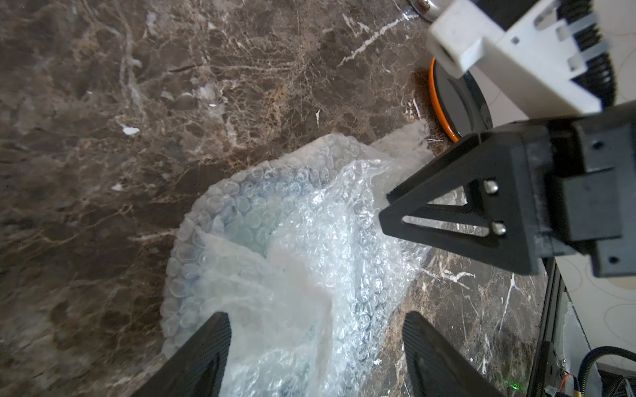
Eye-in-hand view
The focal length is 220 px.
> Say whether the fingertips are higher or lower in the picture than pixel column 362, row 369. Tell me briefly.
In the picture, the fingertips appear higher than pixel column 362, row 369.
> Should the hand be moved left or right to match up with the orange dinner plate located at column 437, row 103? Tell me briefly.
Going by the photo, right.
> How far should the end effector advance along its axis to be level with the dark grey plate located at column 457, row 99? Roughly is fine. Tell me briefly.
12 inches.
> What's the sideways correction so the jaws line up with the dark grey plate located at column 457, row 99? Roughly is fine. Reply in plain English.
9 inches to the right to line up with the dark grey plate located at column 457, row 99.
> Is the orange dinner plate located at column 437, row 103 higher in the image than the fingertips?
Yes.
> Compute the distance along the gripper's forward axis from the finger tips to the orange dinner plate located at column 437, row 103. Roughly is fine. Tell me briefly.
10 inches forward.
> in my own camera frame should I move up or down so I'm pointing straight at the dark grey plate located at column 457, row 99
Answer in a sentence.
It's up.
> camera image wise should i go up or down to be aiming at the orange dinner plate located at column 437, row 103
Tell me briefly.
Up from the camera's view.
